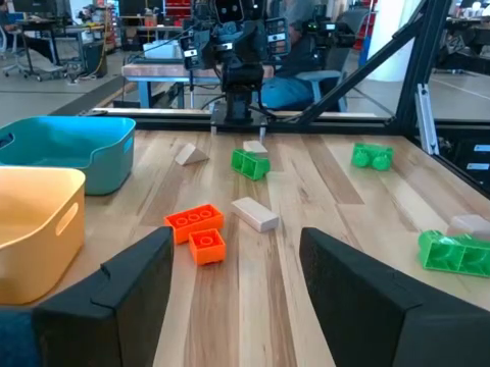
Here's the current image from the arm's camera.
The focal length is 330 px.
**Required end-effector translation to the green block seen at (468, 255) (inches)? Roughly is fine. Format: JSON Use signs: + is right and down and forward.**
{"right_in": 10, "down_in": 5, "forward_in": 8}

**what depth is the small red-orange block seen at (206, 241) at
Measure in inches. Roughly is fine. Format: JSON**
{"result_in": 14}

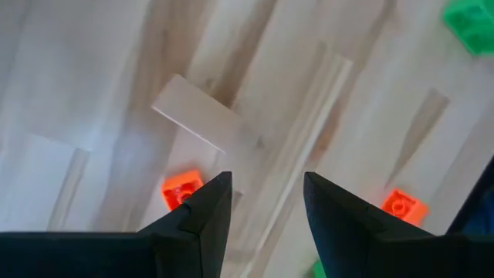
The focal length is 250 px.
**Required end-effector translation to the long red-orange block seen at (181, 185) (inches)? Roughly is fine. Format: JSON Count right and down and forward as positive.**
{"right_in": -3, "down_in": 2, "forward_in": 3}

**what depth is the green block seen at (467, 14) at
Measure in inches. Roughly is fine. Format: JSON**
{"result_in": 9}

